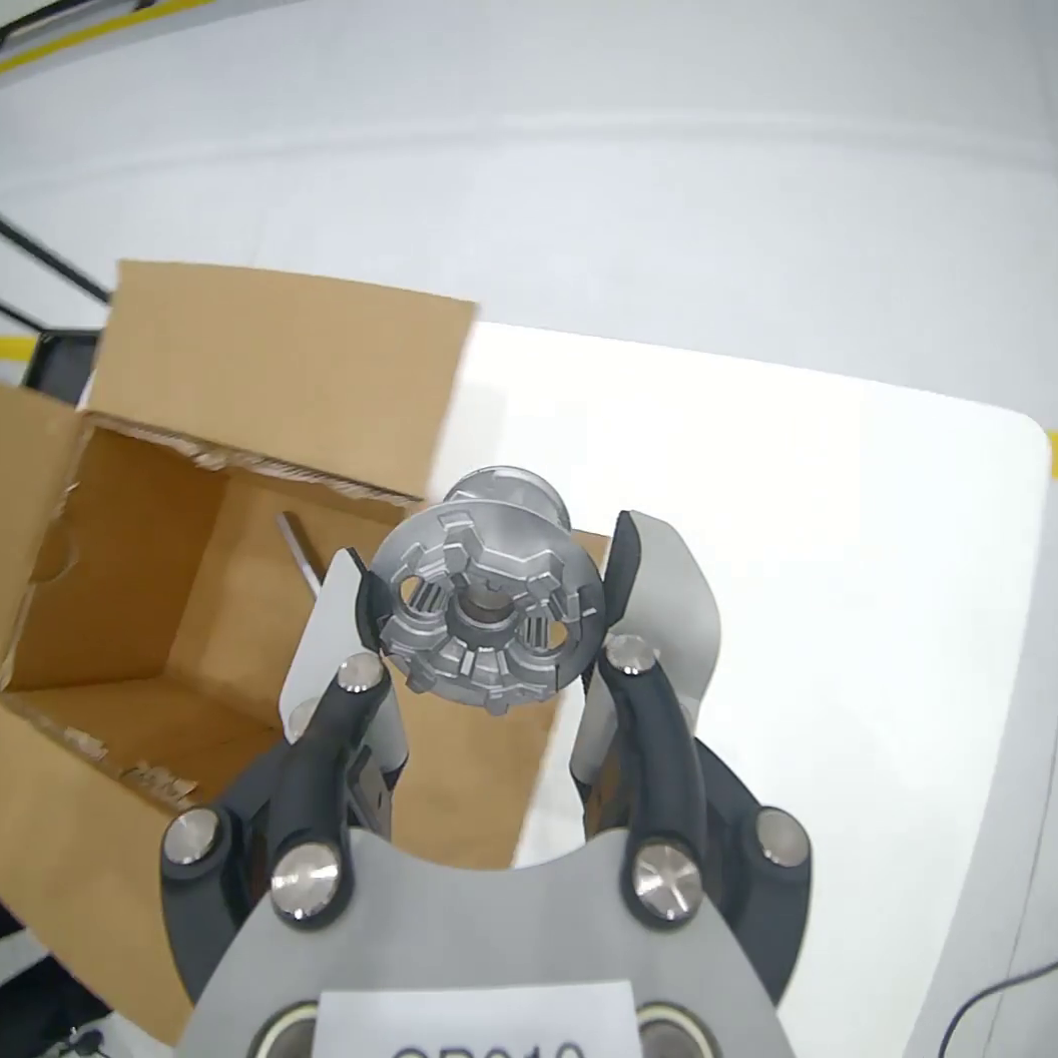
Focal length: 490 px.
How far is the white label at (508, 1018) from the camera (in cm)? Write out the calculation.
True span ≈ 3.2 cm
Edges: (318, 1018), (635, 1018)
Apparent span = 635 - 318 = 317 px
Depth = focal length × true span / apparent span = 490 × 3.2 / 317 = 4.9 cm
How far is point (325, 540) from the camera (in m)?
0.46
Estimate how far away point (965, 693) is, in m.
0.34
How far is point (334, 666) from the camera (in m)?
0.09
